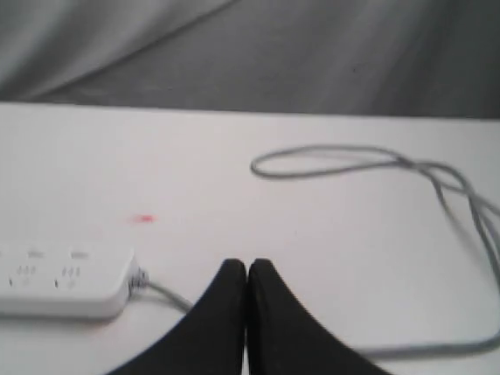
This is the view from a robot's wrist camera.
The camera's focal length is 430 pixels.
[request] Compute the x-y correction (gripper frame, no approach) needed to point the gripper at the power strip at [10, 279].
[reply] left: 20.1 centimeters; down: 13.0 centimeters
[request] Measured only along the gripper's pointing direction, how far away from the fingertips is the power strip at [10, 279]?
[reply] 23.1 centimeters
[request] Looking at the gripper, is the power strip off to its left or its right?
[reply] left
